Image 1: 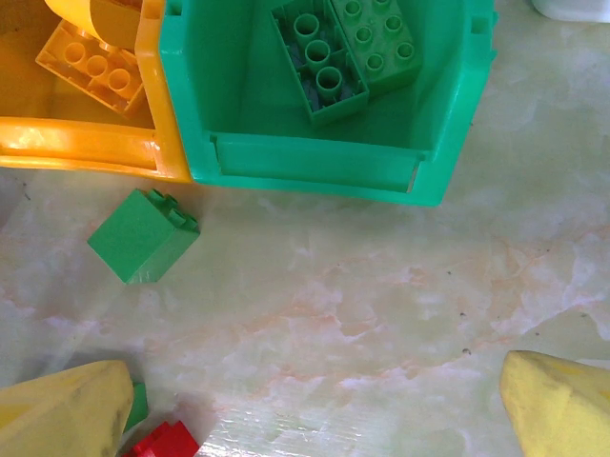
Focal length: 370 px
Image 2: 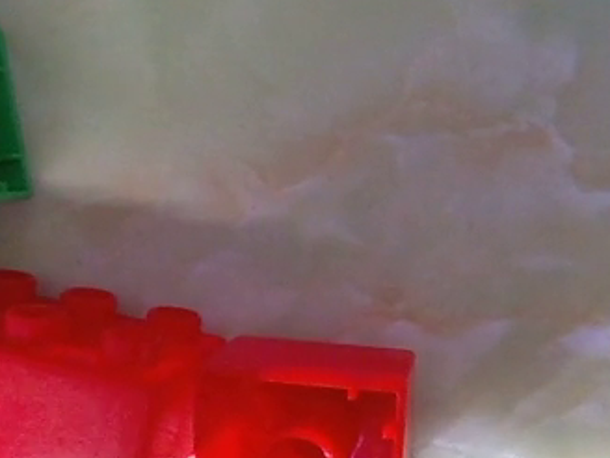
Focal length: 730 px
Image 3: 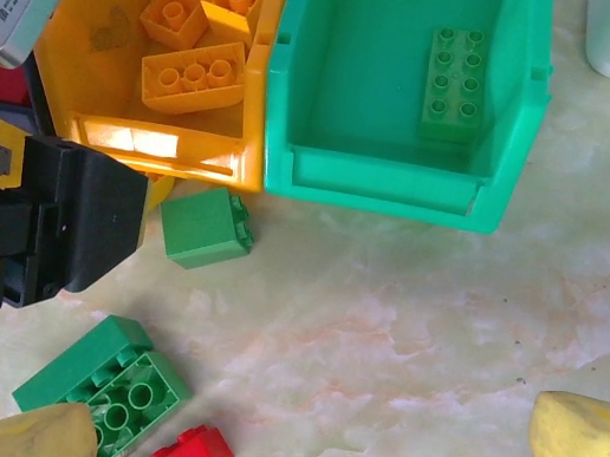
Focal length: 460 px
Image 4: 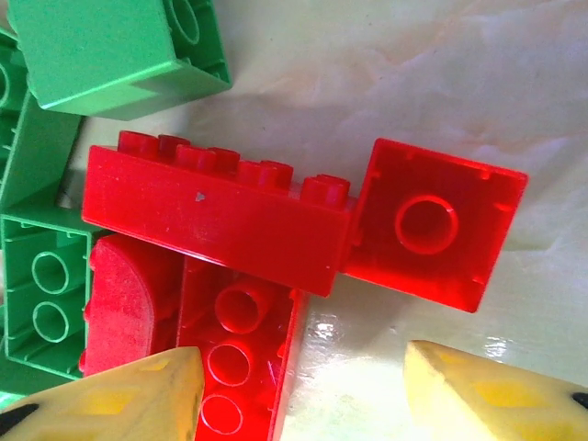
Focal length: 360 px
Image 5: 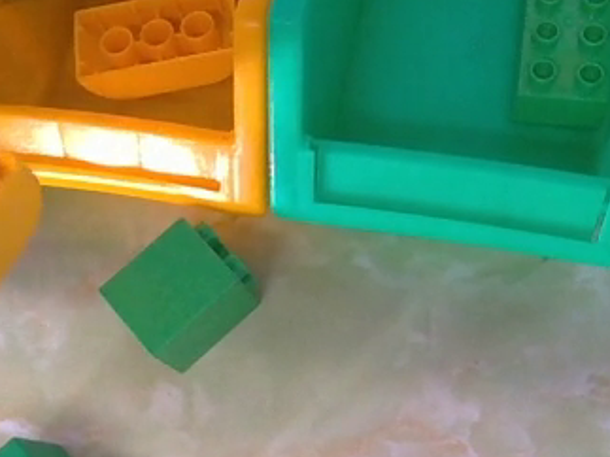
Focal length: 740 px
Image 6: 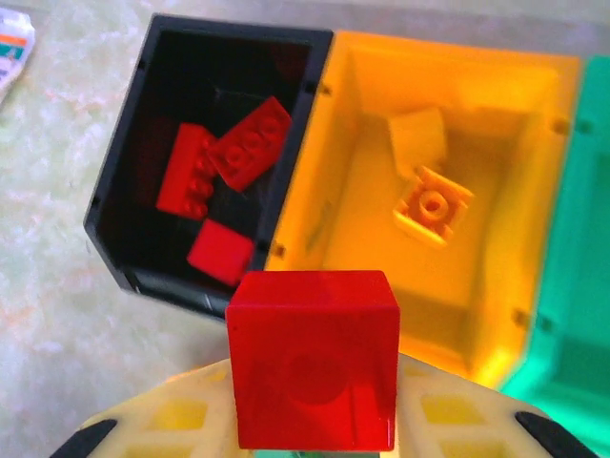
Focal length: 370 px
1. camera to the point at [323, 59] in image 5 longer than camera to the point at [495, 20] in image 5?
no
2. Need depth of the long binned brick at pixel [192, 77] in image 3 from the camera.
about 0.284 meters
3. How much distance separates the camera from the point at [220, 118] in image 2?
about 0.129 meters
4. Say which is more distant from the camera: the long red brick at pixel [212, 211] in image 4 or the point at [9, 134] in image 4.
the point at [9, 134] in image 4
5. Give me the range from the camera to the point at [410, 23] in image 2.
about 0.120 meters
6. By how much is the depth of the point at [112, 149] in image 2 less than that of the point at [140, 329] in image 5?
0.108 meters
